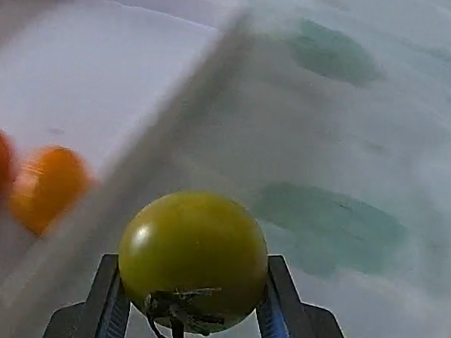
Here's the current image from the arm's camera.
Which horizontal direction should the white tray near (91,58) be moved so that it is in the centre of the image, not off to one side?
Right.
Does the green tomato near (192,252) span less than 5.7 cm in width?
Yep.
The white tray near (91,58) is the target. Which way does the green tomato near (192,252) have to move in the image to reach it, right or left?
Left.
If the robot picked up the green tomato near (192,252) and carried it to the white tray near (91,58), would that object end up farther from the camera or closer to it than where it started?
Farther.
To reach the white tray near (91,58), which vertical direction in the picture must the green tomato near (192,252) travel?
Up.
